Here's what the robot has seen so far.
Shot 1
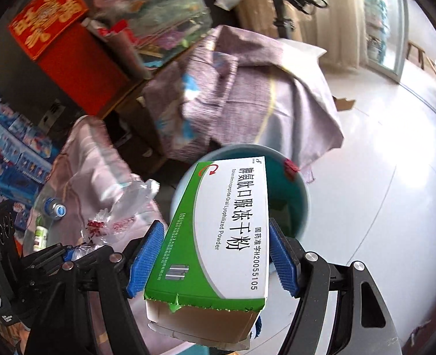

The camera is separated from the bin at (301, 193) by 24.7 centimeters.
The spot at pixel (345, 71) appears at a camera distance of 85.6 centimeters.
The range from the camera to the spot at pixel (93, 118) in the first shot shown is 43.6 centimeters.
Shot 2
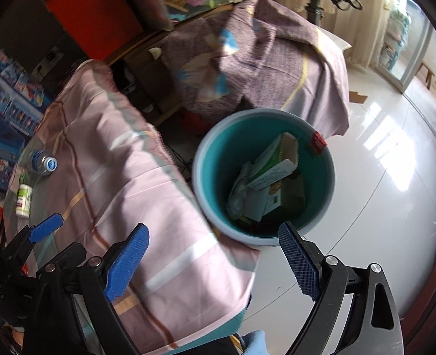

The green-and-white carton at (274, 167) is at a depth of 30.9 centimeters.
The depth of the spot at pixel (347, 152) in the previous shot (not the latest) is 65.6 centimeters.
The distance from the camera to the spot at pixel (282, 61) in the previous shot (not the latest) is 30.6 centimeters.
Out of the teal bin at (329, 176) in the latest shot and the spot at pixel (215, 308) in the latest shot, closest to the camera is the spot at pixel (215, 308) in the latest shot.
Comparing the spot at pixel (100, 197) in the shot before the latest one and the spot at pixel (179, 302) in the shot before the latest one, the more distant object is the spot at pixel (100, 197) in the shot before the latest one.
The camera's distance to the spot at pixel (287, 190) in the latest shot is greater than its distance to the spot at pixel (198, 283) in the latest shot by 15.8 centimeters.
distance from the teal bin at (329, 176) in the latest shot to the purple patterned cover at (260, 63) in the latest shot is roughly 22.7 centimeters
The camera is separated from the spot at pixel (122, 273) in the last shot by 7.1 centimeters.
